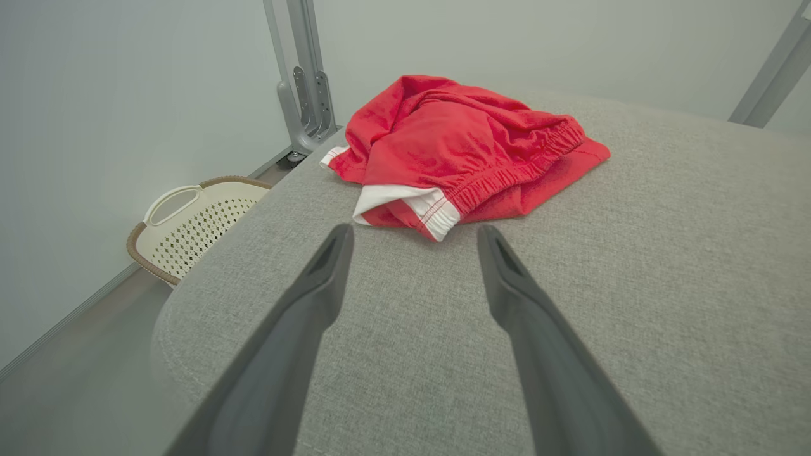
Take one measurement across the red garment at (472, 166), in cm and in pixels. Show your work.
Physical size ~ 18.9 cm
Endpoints: (346, 137), (562, 188)
Size in pixels = sqrt((562 - 346)**2 + (188 - 137)**2) = 222 px
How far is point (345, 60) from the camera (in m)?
0.79
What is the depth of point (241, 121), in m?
0.68
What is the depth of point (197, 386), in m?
0.17
